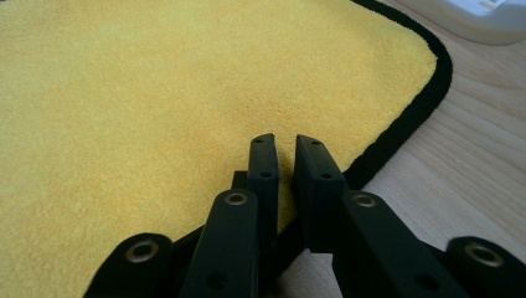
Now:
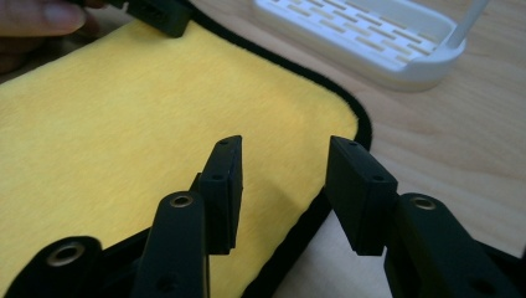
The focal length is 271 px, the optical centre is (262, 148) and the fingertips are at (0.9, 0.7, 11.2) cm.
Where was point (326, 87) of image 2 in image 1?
[402, 24]
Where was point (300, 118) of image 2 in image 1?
[370, 53]
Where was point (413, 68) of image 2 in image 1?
[499, 14]
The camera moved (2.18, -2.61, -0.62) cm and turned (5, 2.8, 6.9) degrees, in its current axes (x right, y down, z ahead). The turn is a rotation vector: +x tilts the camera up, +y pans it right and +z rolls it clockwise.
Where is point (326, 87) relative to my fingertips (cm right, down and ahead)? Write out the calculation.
Same point in image 1: (402, 24)
Lens distortion: small
With the camera's turn undone = (402, 24) rotated by (-5, -2.8, -6.9) degrees = (367, 40)
Disparity in y = 40 - 87 = -47 px
Pixels from centre = 40 - 148 = -108 px
Depth = (focal length × move down - pixels from centre × move ahead) / disparity = (271 × (-2.61) - (-108) × (-0.62)) / (-47) = (-707.31 - 66.96) / (-47) = -774.27 / (-47) = 16.5 cm
Right of the camera = (x - centre x) × depth / focal length = (326 - 262) × 16.5 / 271 = 3.9 cm
Down from the camera = (y - centre y) × depth / focal length = (87 - 148) × 16.5 / 271 = -3.7 cm
Offset = (right, down, depth) - fingertips = (3.9, -3.7, 16.5) - (0.9, 0.7, 11.2) = (3.0, -4.4, 5.3) cm
Would closing now pinch that exact spot? no
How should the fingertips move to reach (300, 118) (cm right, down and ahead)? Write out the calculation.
Same point in image 1: (370, 53)
Lens distortion: small
With the camera's turn undone = (370, 53) rotated by (-5, -2.8, -6.9) degrees = (342, 69)
Disparity in y = 69 - 118 = -49 px
Pixels from centre = 69 - 148 = -79 px
Depth = (focal length × move down - pixels from centre × move ahead) / disparity = (271 × (-2.61) - (-79) × (-0.62)) / (-49) = (-707.31 - 48.98) / (-49) = -756.29 / (-49) = 15.4 cm
Right of the camera = (x - centre x) × depth / focal length = (300 - 262) × 15.4 / 271 = 2.2 cm
Down from the camera = (y - centre y) × depth / focal length = (118 - 148) × 15.4 / 271 = -1.7 cm
Offset = (right, down, depth) - fingertips = (2.2, -1.7, 15.4) - (0.9, 0.7, 11.2) = (1.3, -2.4, 4.2) cm
Would closing now pinch that exact spot? no
